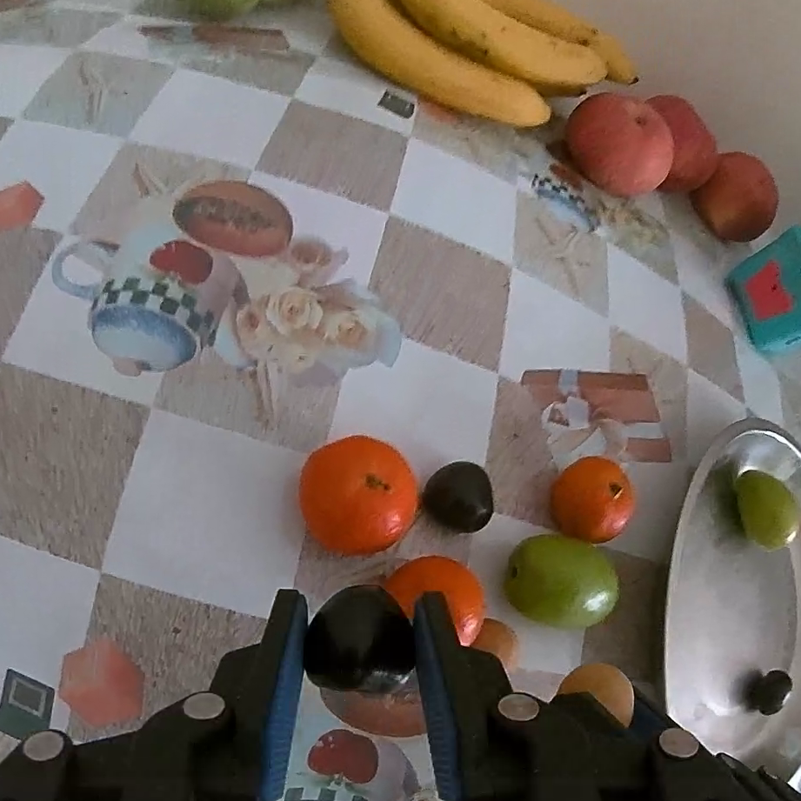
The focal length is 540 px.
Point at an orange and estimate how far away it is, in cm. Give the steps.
Location: (356, 494)
Edges: (303, 513), (415, 477)
Size in the image = √((415 − 303)² + (513 − 477)²) = 118 px
True size ≈ 3.9 cm
Distance from the camera = focal length × true size / size in the image = 540 × 3.9 / 118 = 17.8 cm
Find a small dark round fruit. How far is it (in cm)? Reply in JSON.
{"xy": [361, 647], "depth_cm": 11.5}
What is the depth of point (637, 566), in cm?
23.8
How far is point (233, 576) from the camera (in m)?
0.18
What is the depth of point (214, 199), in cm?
21.3
